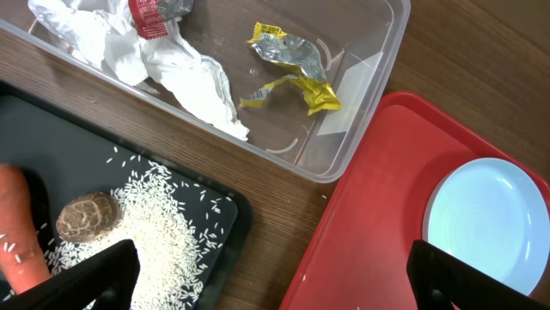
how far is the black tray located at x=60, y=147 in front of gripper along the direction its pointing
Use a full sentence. Depth-wise, along the approach, the black tray lies in front of the fingers by 164 millimeters.
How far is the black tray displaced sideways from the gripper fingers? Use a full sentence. Centering the tool tip on the black tray calls for a sideways translation of 201 millimeters to the left.
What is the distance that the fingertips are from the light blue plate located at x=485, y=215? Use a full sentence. The distance from the fingertips to the light blue plate is 379 millimeters.
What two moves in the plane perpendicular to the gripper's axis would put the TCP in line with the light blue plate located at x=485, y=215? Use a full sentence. The in-plane displacement from the gripper axis to the light blue plate located at x=485, y=215 amounts to 272 millimeters to the right and 153 millimeters down.
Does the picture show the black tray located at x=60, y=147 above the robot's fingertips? Yes.
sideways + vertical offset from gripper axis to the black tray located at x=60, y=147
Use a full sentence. The in-plane displacement from the gripper axis to the black tray located at x=60, y=147 amounts to 201 millimeters to the left and 35 millimeters down.
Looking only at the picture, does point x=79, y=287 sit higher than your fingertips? No.
